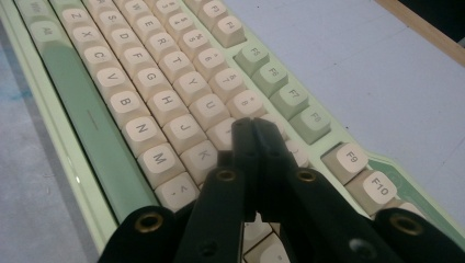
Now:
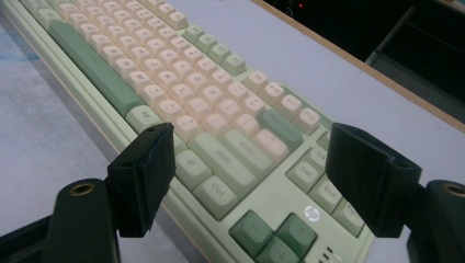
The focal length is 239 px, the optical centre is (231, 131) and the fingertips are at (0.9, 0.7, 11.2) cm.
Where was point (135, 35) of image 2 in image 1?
[163, 65]
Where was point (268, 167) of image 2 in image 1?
out of view
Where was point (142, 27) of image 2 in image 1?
[174, 49]
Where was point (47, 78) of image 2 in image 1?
[41, 132]
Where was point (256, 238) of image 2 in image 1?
out of view
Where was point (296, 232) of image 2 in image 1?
out of view
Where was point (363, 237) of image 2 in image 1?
out of view
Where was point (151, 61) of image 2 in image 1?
[182, 122]
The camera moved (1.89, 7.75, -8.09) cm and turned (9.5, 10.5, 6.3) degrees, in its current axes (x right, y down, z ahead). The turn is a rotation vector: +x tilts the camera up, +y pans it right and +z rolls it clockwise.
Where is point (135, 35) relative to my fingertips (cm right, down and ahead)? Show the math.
In image 1: (163, 65)
Lens distortion: small
Corrected for the turn = (163, 65) rotated by (-9.5, -10.5, -6.3) degrees = (110, 113)
Disparity in y = 113 - 35 = 78 px
Pixels from centre = 113 - 131 = -18 px
Depth = (focal length * move down - pixels from centre * move ahead) / disparity = (239 * 7.75 - (-18) * (-8.09)) / 78 = (1852.25 - 145.62) / 78 = 1706.63 / 78 = 21.9 cm
Right of the camera ~ -8.9 cm
Down from the camera ~ -8.8 cm
Offset = (right, down, depth) - fingertips = (-8.9, -8.8, 21.9) - (0.9, 0.7, 11.2) = (-9.8, -9.5, 10.7) cm
Would closing now pinch that exact spot? no
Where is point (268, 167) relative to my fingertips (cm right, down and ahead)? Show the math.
In image 1: out of view, so can't triangulate
Depth ~ 15.8 cm
Right of the camera = (x - centre x) * depth / focal length = (268 - 231) * 15.8 / 239 = 2.4 cm
Down from the camera = (y - centre y) * depth / focal length = (167 - 131) * 15.8 / 239 = 2.4 cm
Offset = (right, down, depth) - fingertips = (2.4, 2.4, 15.8) - (0.9, 0.7, 11.2) = (1.5, 1.7, 4.6) cm
Would closing now pinch that exact spot? no
